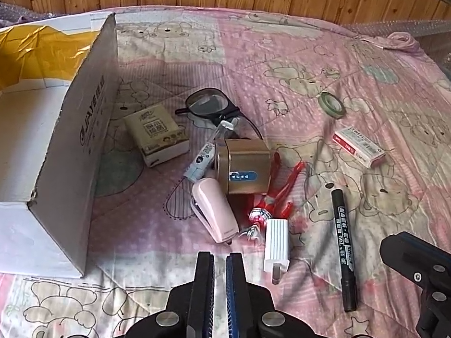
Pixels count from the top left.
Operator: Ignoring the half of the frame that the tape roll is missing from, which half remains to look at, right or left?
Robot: right
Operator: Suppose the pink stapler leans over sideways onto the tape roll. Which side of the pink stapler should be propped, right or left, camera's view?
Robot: right
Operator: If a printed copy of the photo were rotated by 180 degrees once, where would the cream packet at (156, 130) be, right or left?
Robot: right
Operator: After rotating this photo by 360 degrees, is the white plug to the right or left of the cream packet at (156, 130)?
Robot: right
